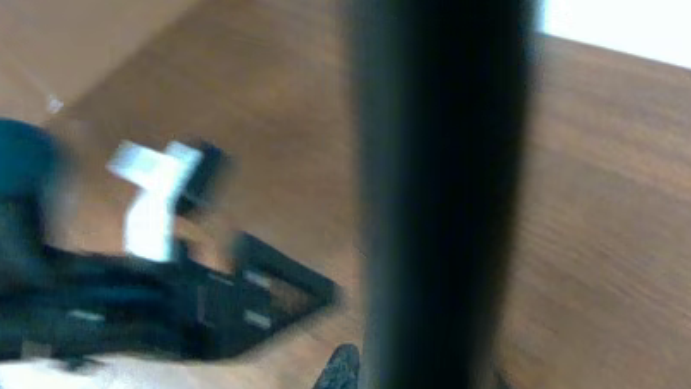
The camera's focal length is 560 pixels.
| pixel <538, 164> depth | 51.8 cm |
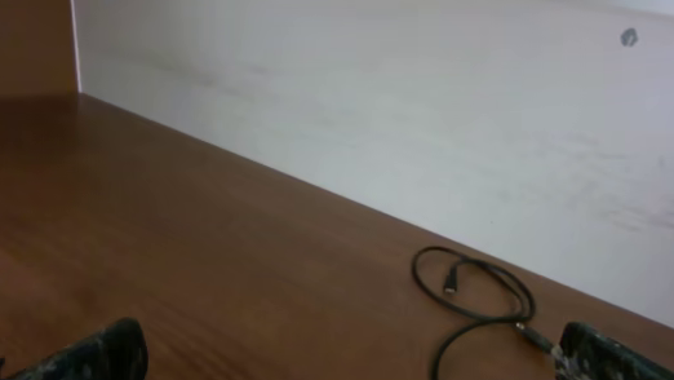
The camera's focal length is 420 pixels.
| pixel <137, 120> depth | 91.3 cm |
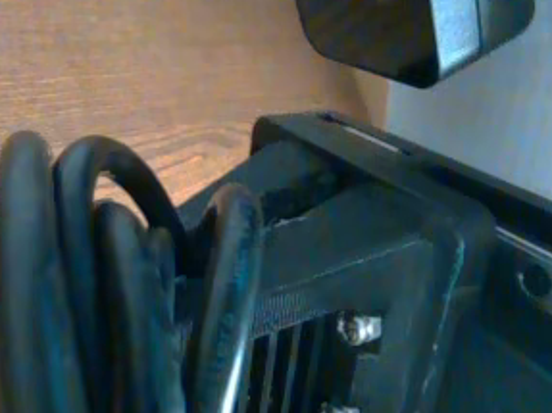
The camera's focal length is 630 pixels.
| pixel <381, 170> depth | 13.0 cm |
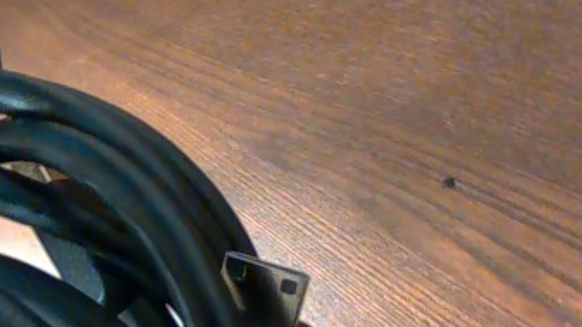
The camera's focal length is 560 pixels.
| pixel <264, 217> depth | 27.4 cm |
